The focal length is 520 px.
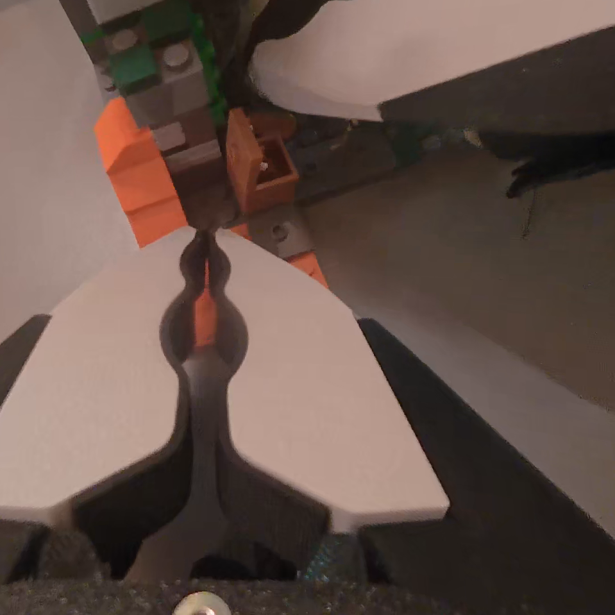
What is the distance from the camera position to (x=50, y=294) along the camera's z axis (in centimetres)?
15.1

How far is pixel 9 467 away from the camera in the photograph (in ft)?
0.206

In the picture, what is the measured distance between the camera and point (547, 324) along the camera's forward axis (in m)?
0.153

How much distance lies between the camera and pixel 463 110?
9.3cm

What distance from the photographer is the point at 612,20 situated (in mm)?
76

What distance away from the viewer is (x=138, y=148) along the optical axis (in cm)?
11.3

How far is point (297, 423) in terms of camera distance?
0.253 ft
